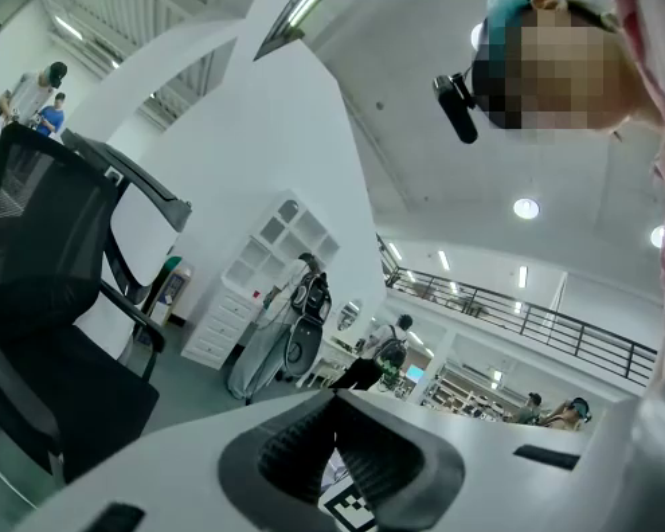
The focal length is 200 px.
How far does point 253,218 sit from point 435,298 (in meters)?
5.414

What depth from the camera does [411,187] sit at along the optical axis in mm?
6291

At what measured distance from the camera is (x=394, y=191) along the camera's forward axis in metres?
6.715

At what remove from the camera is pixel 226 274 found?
6.009 feet

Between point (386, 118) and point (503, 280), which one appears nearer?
point (386, 118)

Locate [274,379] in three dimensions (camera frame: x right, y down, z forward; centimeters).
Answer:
(-69.3, 134.0, 212.0)

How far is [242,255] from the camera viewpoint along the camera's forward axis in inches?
75.54

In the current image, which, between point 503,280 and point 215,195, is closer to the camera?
point 215,195

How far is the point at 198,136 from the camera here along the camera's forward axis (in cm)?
159.0

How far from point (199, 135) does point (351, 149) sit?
1858mm

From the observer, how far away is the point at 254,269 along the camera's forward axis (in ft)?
6.607

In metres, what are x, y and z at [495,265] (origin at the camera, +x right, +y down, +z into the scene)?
(5.126, -0.148, 5.431)

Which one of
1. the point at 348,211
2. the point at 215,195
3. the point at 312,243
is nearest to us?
the point at 215,195

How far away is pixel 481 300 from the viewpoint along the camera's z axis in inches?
189.17

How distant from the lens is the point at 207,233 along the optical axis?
71.60 inches

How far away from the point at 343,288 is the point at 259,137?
2.192 meters

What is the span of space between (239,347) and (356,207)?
96.46 inches

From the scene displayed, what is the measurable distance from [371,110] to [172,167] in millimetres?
5259

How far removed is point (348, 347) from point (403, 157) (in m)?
5.481

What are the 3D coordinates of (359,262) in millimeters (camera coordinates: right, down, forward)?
(408, -54, 3067)

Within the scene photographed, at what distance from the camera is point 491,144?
3.611 meters

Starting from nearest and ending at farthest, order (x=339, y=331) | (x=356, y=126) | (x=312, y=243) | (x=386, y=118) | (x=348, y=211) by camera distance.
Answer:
(x=312, y=243) → (x=348, y=211) → (x=339, y=331) → (x=386, y=118) → (x=356, y=126)

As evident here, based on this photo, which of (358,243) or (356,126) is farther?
(356,126)
